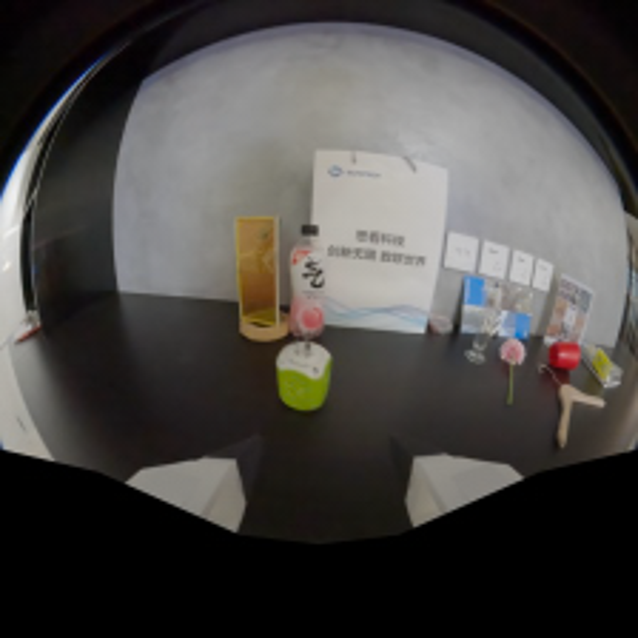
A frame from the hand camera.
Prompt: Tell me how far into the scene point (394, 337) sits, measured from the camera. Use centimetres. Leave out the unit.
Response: 48.9

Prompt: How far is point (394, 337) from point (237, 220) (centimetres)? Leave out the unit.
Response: 37.6

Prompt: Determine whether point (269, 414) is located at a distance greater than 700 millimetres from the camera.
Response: No

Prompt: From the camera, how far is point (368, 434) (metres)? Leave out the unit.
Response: 0.265

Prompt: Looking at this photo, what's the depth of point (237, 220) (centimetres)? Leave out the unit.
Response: 40.2

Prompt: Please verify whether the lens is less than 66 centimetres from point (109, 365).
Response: Yes

